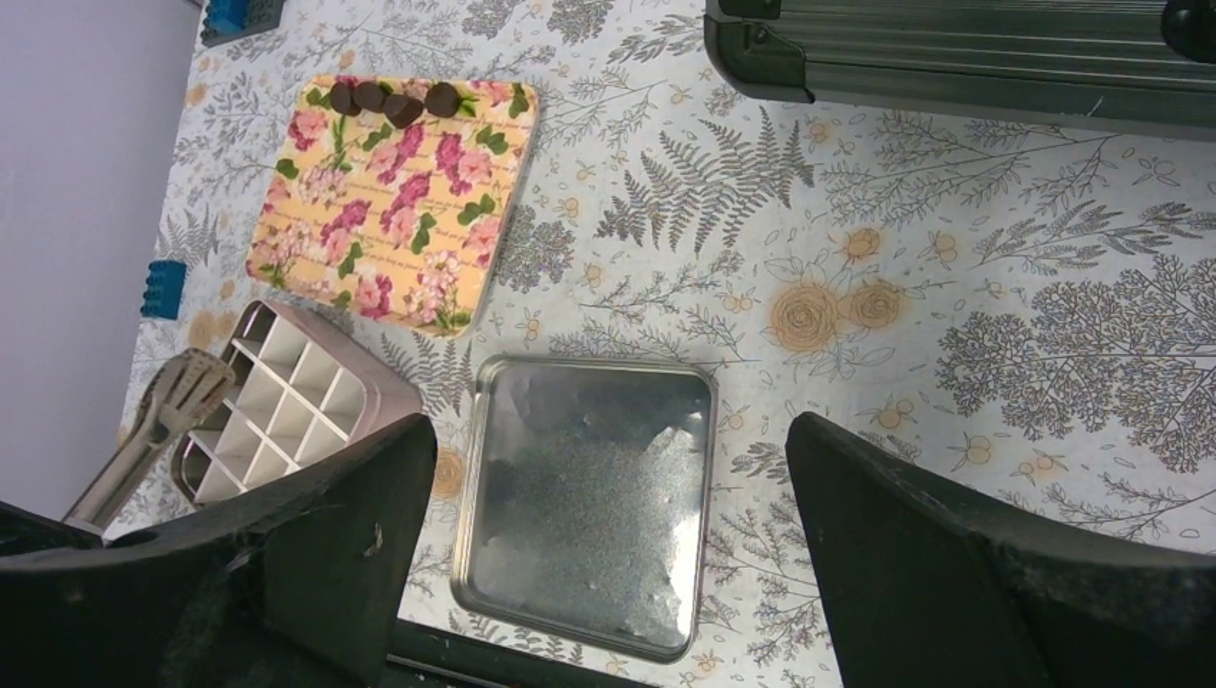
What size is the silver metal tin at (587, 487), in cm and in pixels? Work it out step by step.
True span ≈ 18.7 cm
Endpoints: (569, 637), (603, 361)
Span in pixels = √((603 − 569)² + (637 − 361)²) = 278 px
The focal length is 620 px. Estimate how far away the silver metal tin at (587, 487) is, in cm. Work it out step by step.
Distance from the camera = focal length × true span ÷ span in pixels = 620 × 18.7 ÷ 278 = 41.7 cm
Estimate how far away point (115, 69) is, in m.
0.72
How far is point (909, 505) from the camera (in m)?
0.09
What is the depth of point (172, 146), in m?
0.78
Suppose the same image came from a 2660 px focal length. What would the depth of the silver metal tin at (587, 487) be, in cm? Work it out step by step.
Distance from the camera = focal length × true span ÷ span in pixels = 2660 × 18.7 ÷ 278 = 178.9 cm
